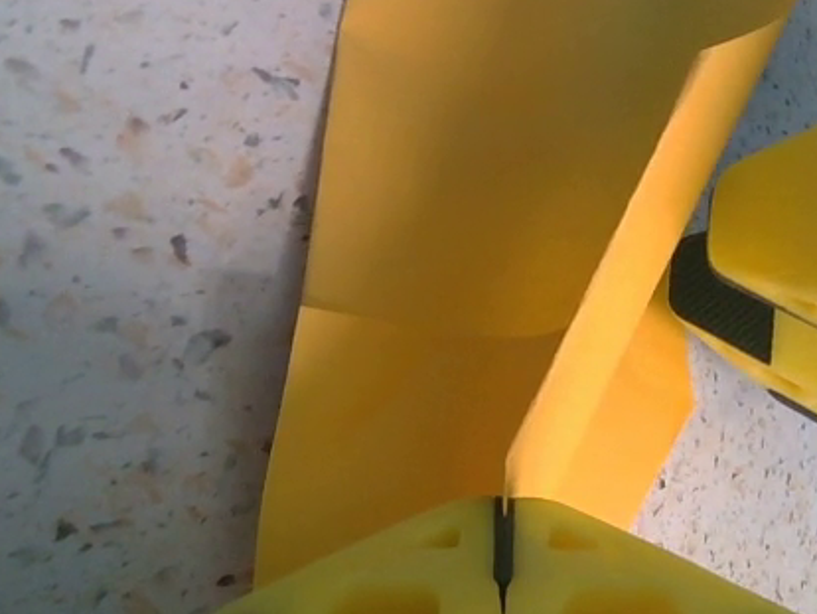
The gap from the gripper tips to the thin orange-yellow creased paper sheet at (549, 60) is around 8 cm.
